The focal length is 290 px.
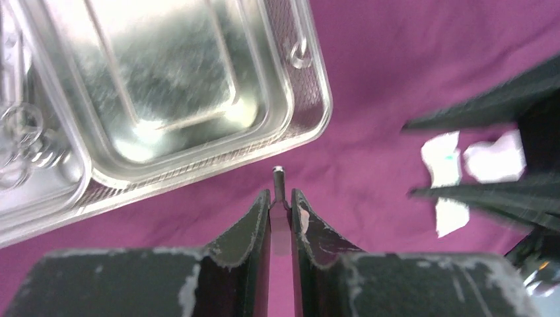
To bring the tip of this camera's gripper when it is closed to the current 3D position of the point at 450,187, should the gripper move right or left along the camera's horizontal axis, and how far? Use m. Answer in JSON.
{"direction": "right", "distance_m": 0.098}

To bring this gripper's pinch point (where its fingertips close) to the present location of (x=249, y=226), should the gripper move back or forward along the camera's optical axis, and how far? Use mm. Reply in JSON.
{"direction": "back", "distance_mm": 55}

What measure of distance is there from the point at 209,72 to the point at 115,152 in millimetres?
105

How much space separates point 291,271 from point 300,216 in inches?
9.13

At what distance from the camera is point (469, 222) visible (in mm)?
406

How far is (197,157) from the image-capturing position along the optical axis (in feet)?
0.836

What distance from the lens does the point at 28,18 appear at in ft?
0.637

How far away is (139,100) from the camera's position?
0.791 feet

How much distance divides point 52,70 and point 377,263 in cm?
26.4

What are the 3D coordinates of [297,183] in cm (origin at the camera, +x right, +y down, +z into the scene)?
(1.3, 2.5, 30.3)

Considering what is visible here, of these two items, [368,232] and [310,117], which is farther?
[368,232]

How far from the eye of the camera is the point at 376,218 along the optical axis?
0.346 m

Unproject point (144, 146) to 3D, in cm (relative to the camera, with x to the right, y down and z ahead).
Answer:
(-12.0, -1.1, 24.4)

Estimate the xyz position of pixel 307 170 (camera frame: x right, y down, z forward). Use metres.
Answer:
(0.024, 0.011, 0.306)

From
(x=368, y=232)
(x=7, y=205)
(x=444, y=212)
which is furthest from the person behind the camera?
(x=444, y=212)

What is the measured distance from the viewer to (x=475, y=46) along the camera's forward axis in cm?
38.2

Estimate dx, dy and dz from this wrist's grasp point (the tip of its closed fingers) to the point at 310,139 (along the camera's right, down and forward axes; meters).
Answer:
(0.023, -0.034, 0.082)

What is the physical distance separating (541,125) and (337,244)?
0.582ft

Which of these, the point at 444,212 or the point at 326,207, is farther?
the point at 444,212

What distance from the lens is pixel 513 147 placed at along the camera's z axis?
386 mm

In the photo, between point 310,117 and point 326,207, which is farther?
point 326,207

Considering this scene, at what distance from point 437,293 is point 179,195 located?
0.257 m

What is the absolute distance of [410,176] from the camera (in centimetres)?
36.1

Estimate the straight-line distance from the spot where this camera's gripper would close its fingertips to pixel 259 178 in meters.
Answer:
0.140

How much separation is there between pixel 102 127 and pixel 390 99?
0.297m

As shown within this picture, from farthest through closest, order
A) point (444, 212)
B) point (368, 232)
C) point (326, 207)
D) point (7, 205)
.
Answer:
1. point (444, 212)
2. point (368, 232)
3. point (326, 207)
4. point (7, 205)

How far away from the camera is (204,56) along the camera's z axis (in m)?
0.256
